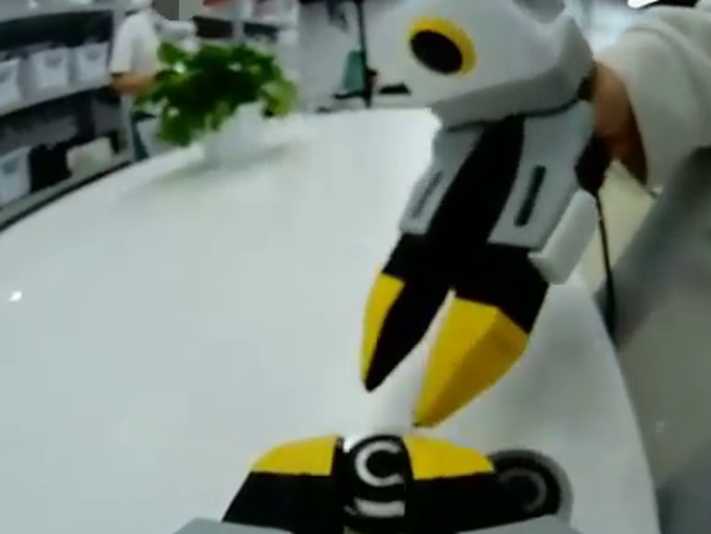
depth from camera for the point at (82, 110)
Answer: The camera is 195.5 centimeters from the point at (82, 110).
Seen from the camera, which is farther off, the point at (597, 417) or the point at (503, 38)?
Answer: That's the point at (597, 417).
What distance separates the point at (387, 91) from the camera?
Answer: About 335.0 centimeters.
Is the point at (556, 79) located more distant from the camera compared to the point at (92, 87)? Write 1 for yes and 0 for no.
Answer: 0
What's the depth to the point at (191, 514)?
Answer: That's 11.6 centimeters.
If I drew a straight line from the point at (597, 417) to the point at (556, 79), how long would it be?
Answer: Best guess: 15.6 centimeters.
